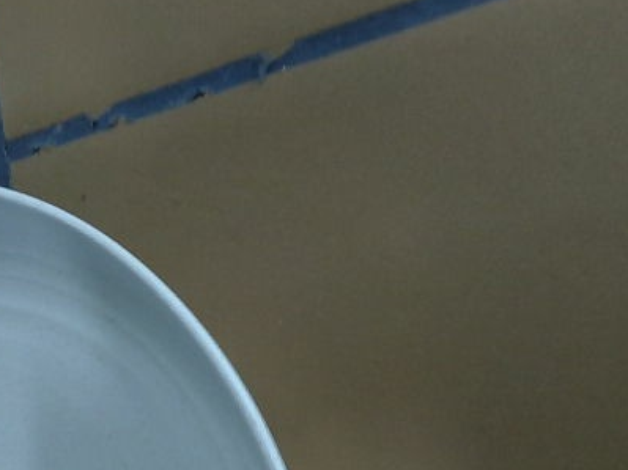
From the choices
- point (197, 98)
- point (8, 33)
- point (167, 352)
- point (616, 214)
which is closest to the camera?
point (167, 352)

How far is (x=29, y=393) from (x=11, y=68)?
0.584ft

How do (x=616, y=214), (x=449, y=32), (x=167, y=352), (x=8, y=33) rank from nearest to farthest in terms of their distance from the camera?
(x=167, y=352)
(x=616, y=214)
(x=449, y=32)
(x=8, y=33)

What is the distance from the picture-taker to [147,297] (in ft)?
0.57

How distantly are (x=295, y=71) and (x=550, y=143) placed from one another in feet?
0.30

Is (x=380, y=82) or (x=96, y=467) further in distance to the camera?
(x=380, y=82)

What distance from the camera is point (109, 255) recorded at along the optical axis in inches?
6.91

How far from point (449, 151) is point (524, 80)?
3.2 cm

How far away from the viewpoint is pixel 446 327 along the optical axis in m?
0.25

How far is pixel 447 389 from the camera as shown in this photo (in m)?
0.25

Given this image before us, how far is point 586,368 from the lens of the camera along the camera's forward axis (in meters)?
0.23

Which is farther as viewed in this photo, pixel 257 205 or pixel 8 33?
pixel 8 33

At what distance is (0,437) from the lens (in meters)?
0.19

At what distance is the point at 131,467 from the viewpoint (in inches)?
6.99

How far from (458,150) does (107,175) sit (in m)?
0.14

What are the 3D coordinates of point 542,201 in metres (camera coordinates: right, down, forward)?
(0.074, -0.010, 0.244)

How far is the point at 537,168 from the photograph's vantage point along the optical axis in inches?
9.63

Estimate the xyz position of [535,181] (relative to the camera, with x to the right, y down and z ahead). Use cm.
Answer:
(7.2, -1.7, 24.5)

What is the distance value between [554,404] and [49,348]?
157 millimetres

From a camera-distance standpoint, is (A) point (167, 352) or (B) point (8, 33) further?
(B) point (8, 33)

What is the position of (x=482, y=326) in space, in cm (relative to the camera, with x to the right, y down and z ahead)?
(5.6, 3.0, 24.5)

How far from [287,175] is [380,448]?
103mm

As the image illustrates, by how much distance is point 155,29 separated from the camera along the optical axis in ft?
0.95
